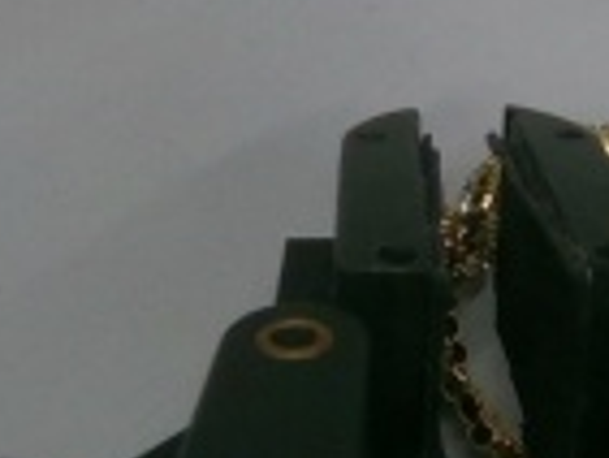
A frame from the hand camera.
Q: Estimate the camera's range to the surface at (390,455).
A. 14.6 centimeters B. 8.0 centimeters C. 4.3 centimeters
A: B
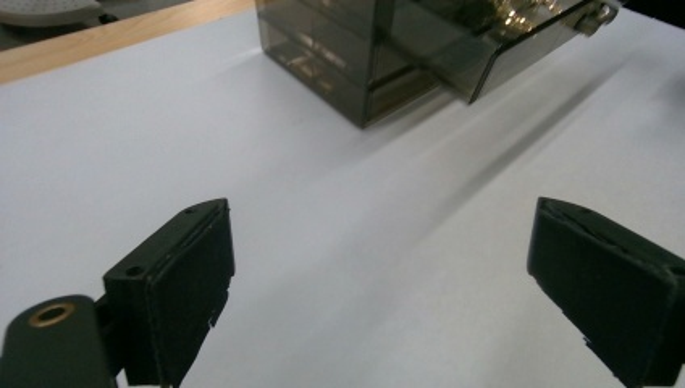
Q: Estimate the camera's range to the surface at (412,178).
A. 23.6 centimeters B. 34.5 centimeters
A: A
